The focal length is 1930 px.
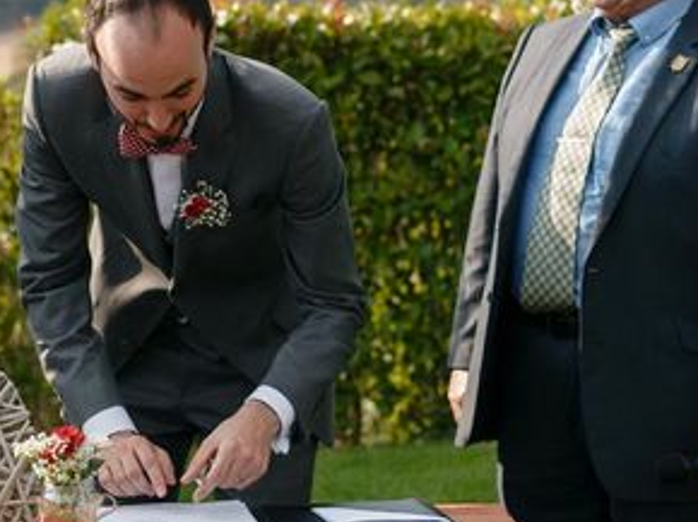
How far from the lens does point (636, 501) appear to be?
161 inches

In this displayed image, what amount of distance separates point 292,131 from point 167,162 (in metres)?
0.27

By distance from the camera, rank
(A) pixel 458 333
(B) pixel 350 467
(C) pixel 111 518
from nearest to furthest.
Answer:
(C) pixel 111 518, (A) pixel 458 333, (B) pixel 350 467

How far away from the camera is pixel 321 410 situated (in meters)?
4.09

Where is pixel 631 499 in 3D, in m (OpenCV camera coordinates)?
(0.58, 0.49, 4.08)

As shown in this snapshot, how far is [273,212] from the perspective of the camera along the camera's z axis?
4025 millimetres

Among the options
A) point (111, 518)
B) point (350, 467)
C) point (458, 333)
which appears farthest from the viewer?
point (350, 467)

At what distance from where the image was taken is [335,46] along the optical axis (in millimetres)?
8674

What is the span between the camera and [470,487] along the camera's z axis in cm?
795

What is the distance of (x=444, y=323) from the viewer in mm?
8925

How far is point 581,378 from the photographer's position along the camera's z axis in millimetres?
4077

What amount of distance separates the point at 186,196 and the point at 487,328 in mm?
735

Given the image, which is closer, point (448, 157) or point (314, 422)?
point (314, 422)

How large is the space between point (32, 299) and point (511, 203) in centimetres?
105

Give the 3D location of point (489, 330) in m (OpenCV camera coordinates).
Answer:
(0.30, 0.15, 4.20)

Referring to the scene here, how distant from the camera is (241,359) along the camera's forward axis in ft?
13.3

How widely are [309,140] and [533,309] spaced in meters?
0.63

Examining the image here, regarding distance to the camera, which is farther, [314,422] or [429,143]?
[429,143]

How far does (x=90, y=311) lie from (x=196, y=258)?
250 millimetres

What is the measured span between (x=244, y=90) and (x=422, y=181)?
16.1ft

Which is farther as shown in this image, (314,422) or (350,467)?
(350,467)

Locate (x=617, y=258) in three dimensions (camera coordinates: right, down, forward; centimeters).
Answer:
(55, -1, 400)

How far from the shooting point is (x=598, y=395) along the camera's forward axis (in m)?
4.06
